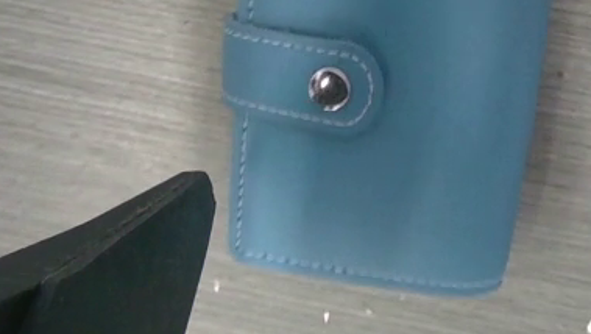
Okay, how far behind the point at column 482, row 75 does the point at column 206, row 105 sit? -> 1.8 in.
is the point at column 287, row 202 nearer to camera compared to the point at column 150, row 88
Answer yes or no. -> Yes.
Between the point at column 201, row 49 and the point at column 485, row 27, which is further from where the shot was taken? -> The point at column 201, row 49.
i need the depth for the point at column 576, row 198 -> 7.0 in.
Measure the point at column 150, row 88 to the point at column 287, row 202, straight line. -> 2.2 in.
